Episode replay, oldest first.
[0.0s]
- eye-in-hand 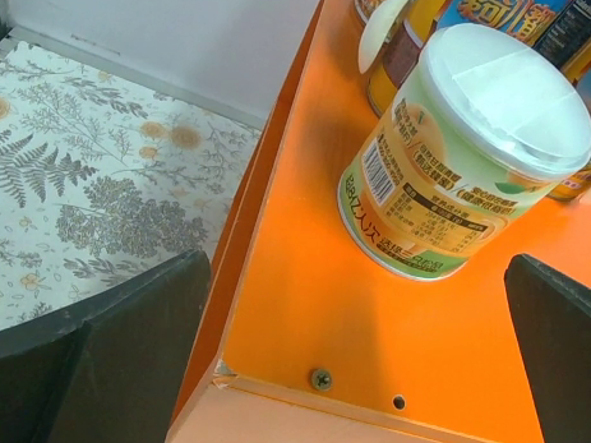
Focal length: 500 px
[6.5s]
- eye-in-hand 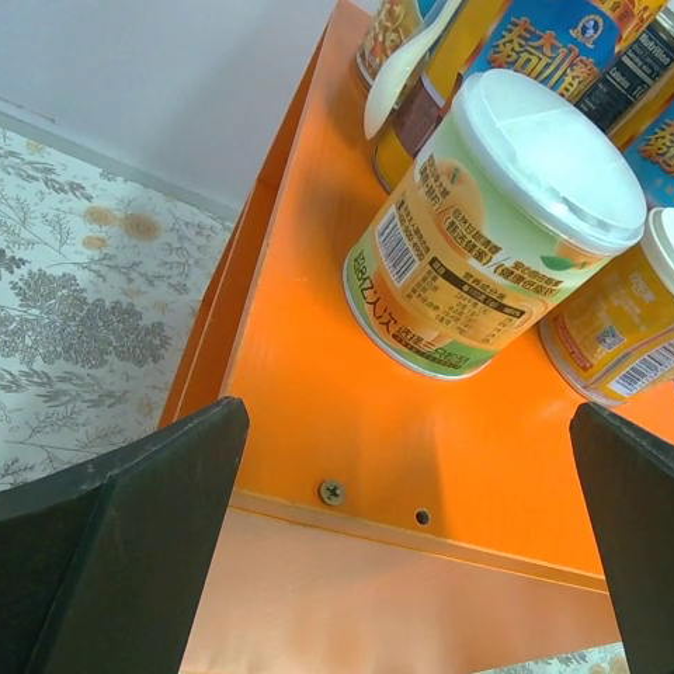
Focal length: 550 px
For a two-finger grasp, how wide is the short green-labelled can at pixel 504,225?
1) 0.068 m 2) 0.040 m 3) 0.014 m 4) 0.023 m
1)
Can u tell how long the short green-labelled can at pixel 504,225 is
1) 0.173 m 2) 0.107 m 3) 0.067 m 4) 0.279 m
2)
